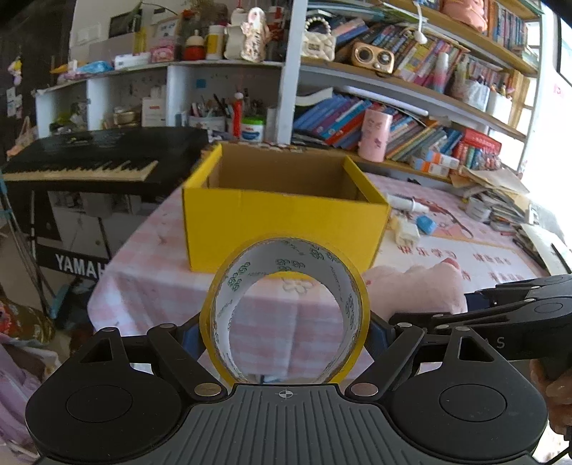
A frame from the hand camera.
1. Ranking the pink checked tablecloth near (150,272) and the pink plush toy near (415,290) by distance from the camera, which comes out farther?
It's the pink checked tablecloth.
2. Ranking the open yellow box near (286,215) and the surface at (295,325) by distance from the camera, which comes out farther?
It's the surface at (295,325).
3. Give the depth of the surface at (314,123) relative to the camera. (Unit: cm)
Close to 80.3 cm.
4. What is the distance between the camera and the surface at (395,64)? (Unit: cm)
About 66.7 cm from the camera.
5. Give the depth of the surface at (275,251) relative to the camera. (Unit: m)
It's about 0.134 m away.
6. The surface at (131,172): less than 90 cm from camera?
Yes
